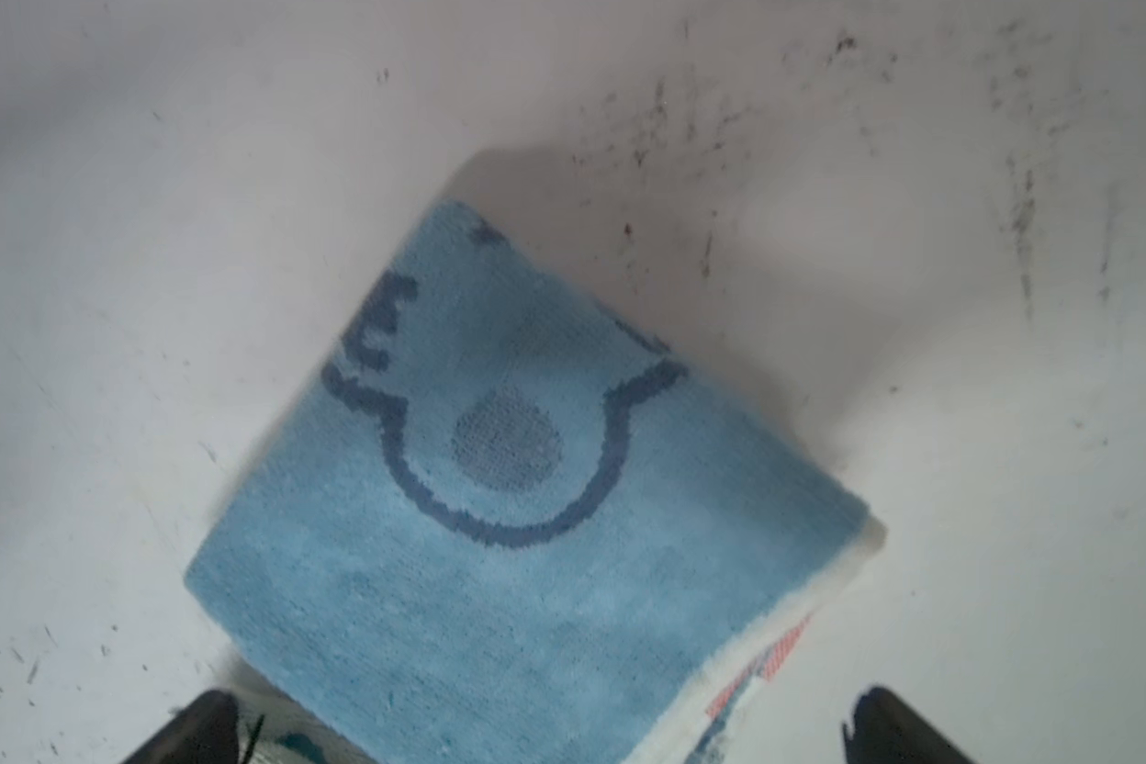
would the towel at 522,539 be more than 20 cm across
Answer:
No
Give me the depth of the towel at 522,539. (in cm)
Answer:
15.8
